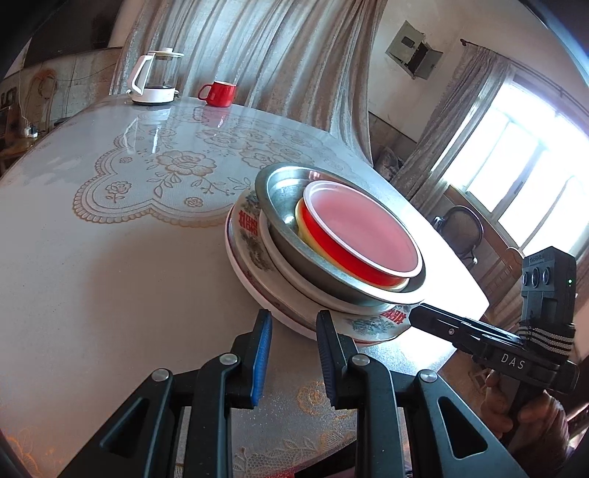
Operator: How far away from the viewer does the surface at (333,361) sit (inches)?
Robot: 3.1 inches, roughly.
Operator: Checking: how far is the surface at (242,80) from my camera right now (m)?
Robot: About 1.374 meters from the camera.
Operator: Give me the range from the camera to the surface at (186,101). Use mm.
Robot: 555 millimeters or so.
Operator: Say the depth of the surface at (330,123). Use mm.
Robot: It's roughly 1632 millimeters from the lens.
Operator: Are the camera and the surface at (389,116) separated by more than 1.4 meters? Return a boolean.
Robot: True
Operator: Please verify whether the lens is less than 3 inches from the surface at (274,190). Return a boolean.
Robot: False
